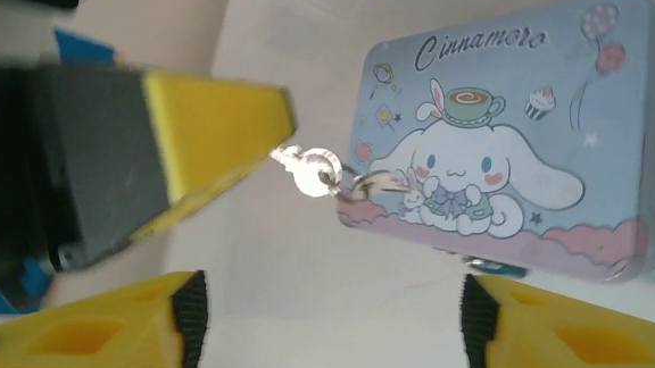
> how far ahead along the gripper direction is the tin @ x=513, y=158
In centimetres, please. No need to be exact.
12 cm
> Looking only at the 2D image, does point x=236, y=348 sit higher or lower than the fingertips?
lower
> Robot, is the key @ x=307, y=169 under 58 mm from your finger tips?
yes
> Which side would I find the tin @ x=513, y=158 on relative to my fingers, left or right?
right
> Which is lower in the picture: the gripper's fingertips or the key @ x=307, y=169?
the gripper's fingertips
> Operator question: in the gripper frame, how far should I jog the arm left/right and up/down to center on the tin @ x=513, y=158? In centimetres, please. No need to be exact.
right 9 cm / down 4 cm
